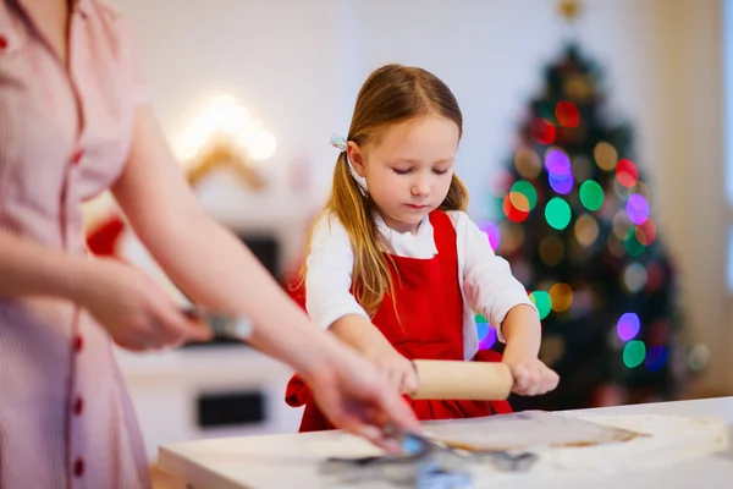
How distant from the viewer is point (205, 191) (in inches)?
163

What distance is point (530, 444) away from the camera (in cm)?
106

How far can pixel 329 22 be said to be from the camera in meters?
4.32

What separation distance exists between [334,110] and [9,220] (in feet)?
11.6

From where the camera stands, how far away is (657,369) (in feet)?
14.9

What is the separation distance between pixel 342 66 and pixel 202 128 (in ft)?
2.38

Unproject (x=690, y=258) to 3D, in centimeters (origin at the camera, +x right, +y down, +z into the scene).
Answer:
(181, 8, 522)

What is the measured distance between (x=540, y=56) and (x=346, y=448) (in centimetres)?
403

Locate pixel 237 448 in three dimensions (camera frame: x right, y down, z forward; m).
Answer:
(-0.14, 0.23, 1.04)

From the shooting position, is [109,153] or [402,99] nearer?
[109,153]

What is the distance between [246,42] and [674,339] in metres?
2.49

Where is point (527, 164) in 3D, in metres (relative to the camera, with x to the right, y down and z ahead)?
(0.74, -0.37, 4.29)

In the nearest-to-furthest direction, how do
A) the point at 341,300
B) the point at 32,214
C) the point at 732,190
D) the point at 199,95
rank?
1. the point at 32,214
2. the point at 341,300
3. the point at 199,95
4. the point at 732,190

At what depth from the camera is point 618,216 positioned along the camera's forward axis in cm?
436

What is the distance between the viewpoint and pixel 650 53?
17.1ft

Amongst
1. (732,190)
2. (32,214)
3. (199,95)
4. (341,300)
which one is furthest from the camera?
(732,190)

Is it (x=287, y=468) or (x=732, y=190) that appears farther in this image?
(x=732, y=190)

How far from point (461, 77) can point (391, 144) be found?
3.25m

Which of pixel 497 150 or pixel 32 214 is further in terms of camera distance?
pixel 497 150

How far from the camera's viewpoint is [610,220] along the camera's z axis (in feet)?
14.1

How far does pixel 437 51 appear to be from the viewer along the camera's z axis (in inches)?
180

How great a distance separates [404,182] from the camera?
4.70 feet

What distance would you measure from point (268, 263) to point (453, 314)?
8.98 feet
